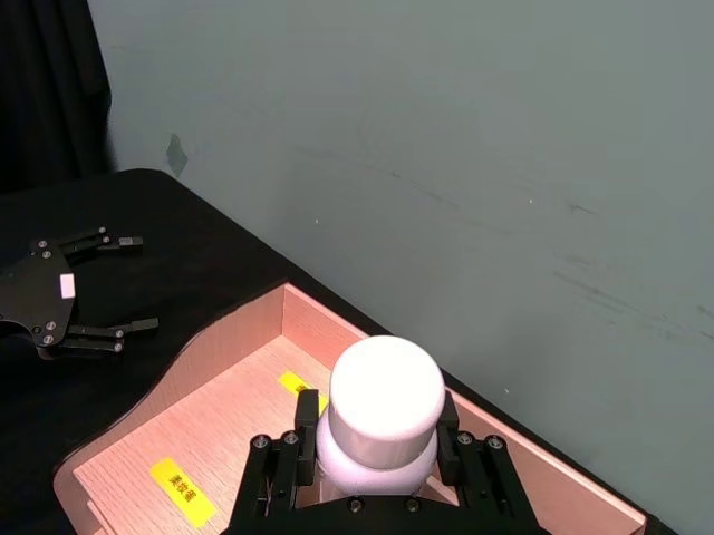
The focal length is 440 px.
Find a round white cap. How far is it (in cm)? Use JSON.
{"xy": [387, 395], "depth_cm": 12.4}
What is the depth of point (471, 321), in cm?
44.9
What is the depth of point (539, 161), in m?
0.346
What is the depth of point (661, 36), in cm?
27.0
